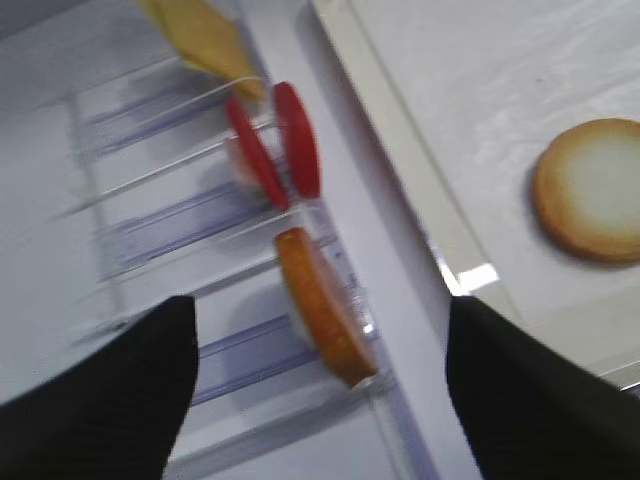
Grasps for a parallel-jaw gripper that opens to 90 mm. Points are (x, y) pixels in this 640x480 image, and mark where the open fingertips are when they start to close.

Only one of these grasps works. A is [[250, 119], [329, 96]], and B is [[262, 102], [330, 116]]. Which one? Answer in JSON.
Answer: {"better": "B", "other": "blocked"}

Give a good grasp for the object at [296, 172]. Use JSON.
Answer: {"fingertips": [[276, 150], [326, 131]]}

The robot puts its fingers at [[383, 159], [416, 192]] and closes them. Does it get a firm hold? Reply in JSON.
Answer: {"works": false, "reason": "too_narrow"}

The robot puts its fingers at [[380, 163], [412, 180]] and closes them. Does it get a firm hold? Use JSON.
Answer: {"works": false, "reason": "finger_hits_object"}

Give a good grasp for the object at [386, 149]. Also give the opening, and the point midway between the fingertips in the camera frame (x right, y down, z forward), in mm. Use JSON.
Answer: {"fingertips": [[379, 179], [413, 163]], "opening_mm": 27, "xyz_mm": [55, -33, 355]}

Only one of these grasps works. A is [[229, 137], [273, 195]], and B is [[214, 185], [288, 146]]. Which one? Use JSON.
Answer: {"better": "B", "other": "slips"}

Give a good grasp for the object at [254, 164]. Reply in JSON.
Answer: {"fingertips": [[220, 175], [278, 148]]}

